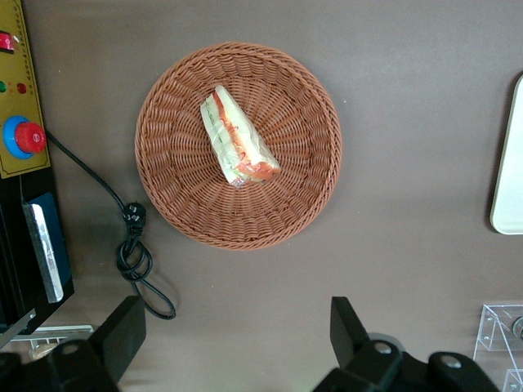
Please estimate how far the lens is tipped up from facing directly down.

15°

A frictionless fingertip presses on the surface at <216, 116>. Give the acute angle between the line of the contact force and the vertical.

48°

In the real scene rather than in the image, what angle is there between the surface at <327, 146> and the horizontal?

63°

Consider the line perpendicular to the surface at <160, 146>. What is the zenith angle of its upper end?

55°

